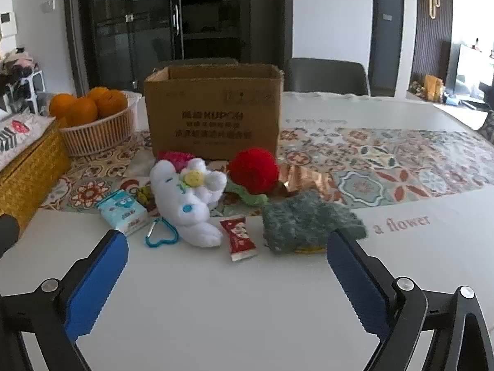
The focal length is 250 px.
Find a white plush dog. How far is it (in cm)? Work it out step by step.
Location: (184, 196)
Edge pixels: (155, 202), (216, 202)
Span in pixels = 216 − 155 = 61 px
Actual span ≈ 8.0 cm
Depth = focal length × actual span / span in pixels = 250 × 8.0 / 61 = 32.8 cm
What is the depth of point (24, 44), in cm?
139.2
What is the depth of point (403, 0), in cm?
203.1
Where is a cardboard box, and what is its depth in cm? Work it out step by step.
Location: (214, 112)
Edge pixels: (147, 113), (280, 111)
Span in pixels = √((280 − 147)² + (113 − 111)²) = 133 px
Actual span ≈ 22.7 cm
Depth = focal length × actual span / span in pixels = 250 × 22.7 / 133 = 42.7 cm
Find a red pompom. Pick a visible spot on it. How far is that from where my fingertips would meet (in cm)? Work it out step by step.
Where the fingertips would meet: pixel (228, 229), depth ≈ 12.9 cm
Red pompom: pixel (253, 168), depth ≈ 34.3 cm
Ahead = object depth − fingertip depth = 34.3 − 12.9 = 21.4 cm
Right of the fingertips ≈ 3.6 cm
Down from the fingertips ≈ -2.5 cm
Total distance = √(ahead² + right² + down²) = √(21.4² + 3.6² + (-2.5)²) = 21.8 cm
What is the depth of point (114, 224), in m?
0.295
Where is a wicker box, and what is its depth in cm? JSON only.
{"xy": [20, 188], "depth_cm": 30.2}
